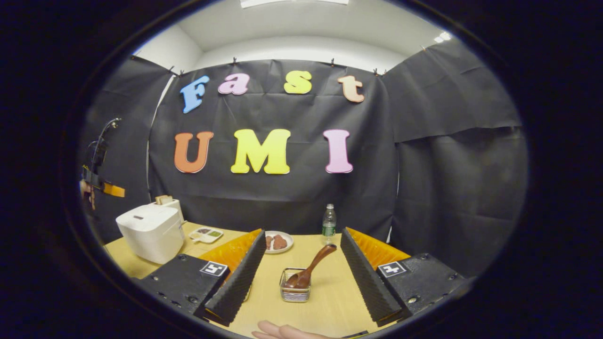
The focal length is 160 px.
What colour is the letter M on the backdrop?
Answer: Yellow
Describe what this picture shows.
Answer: A fisheye view from a gripper shows a table with several kitchen items in front of a black cloth backdrop with colourful letters on it.
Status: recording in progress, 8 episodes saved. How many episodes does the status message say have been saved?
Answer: 8 episodes
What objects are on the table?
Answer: White appliance, plate, bottle, spoon, small container
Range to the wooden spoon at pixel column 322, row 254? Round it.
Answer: 33 cm or so.
